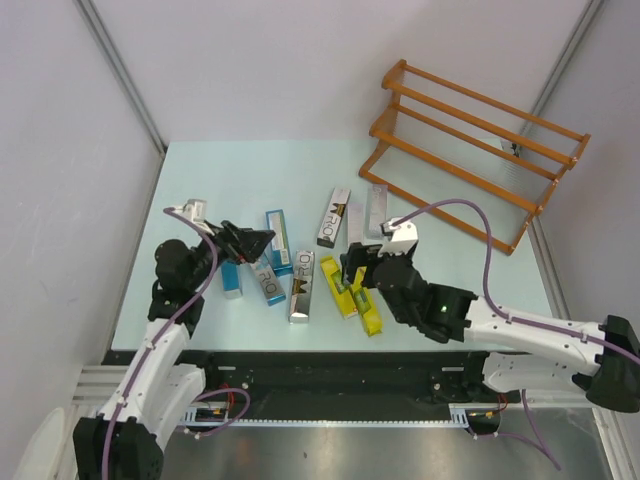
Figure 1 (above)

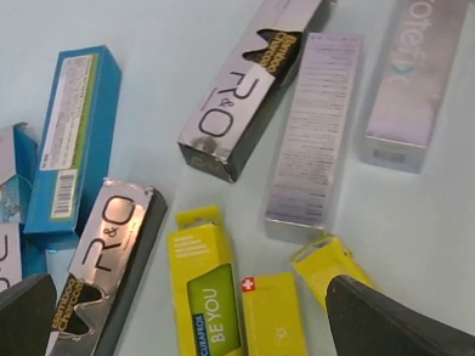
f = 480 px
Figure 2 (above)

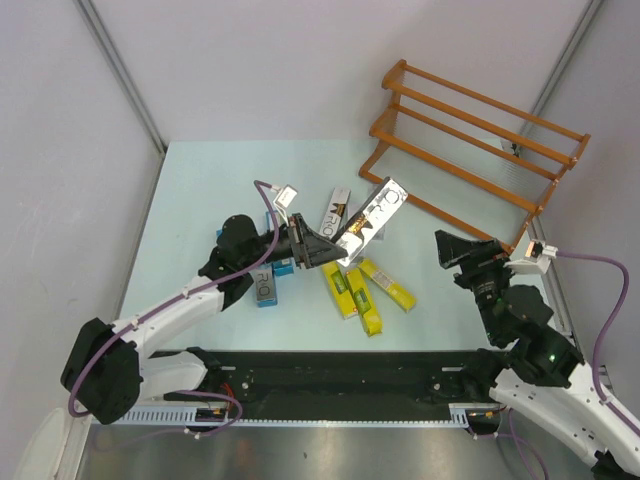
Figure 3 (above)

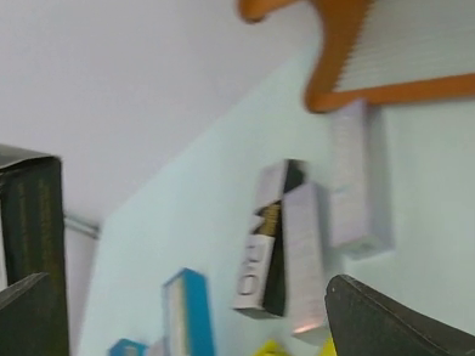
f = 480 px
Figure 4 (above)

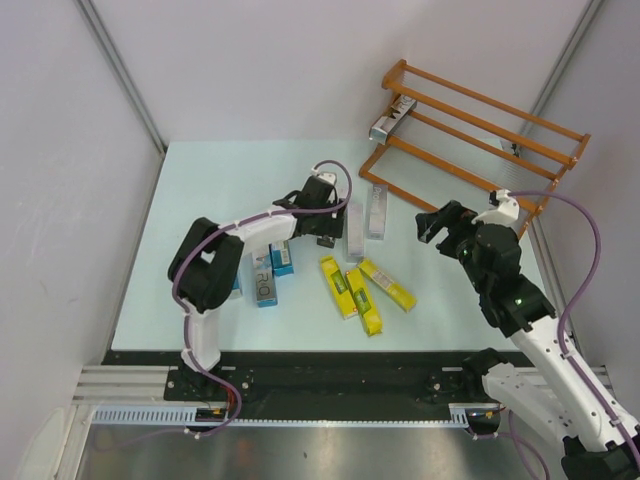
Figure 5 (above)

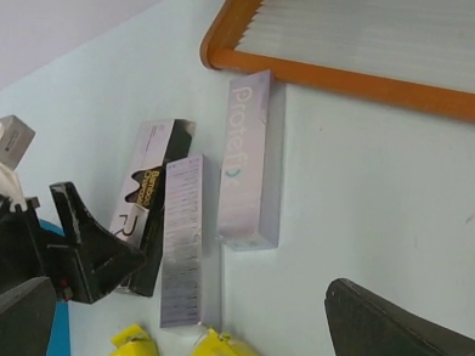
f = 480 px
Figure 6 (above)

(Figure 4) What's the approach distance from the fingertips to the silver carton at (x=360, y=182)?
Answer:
Along the tool axis, the silver carton at (x=360, y=182) sits beyond the tool tip by 9.7 in.
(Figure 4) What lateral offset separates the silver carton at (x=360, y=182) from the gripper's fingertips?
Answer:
Seen from the wrist camera, the silver carton at (x=360, y=182) is offset from the fingertips by 6.4 in right.
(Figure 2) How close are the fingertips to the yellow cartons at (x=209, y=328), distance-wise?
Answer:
The distance from the fingertips to the yellow cartons at (x=209, y=328) is 7.3 in.
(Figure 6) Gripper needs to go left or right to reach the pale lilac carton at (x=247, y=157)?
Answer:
To grasp the pale lilac carton at (x=247, y=157), the jaws have to slide right.
